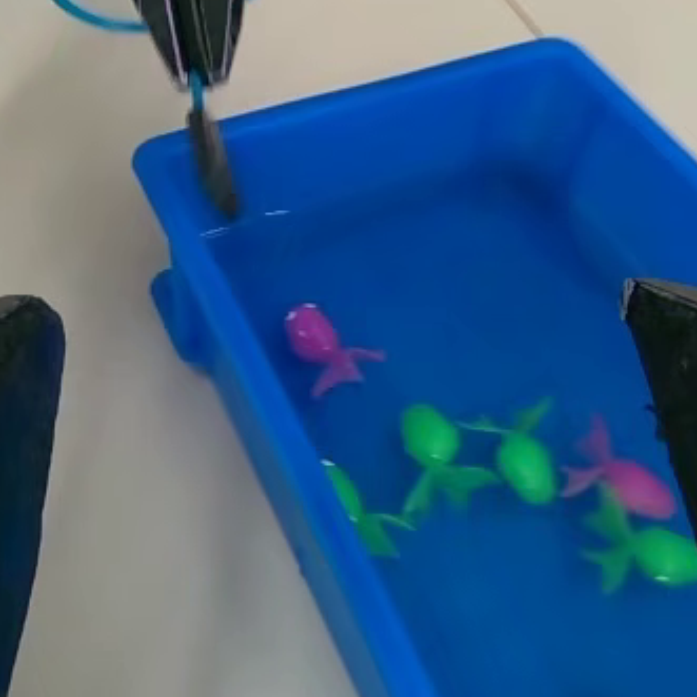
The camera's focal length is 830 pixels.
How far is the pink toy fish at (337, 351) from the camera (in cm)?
30.6
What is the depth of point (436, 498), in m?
0.27
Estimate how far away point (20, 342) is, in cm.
8.5
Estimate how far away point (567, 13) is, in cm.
49.3
